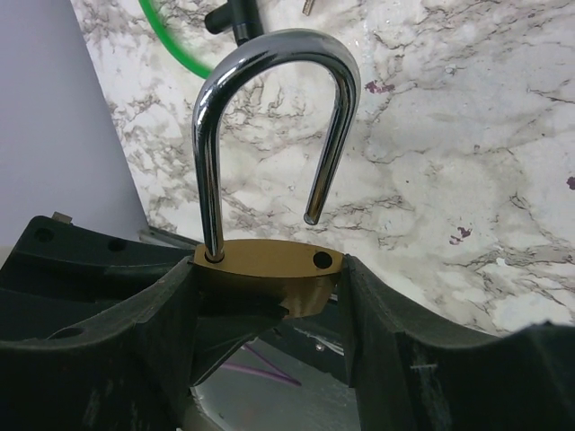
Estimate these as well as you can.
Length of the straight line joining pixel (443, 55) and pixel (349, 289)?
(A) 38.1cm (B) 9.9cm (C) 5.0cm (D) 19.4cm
D

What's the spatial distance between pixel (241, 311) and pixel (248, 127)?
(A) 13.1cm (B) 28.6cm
B

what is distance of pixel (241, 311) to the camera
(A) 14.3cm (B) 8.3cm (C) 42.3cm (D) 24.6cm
A

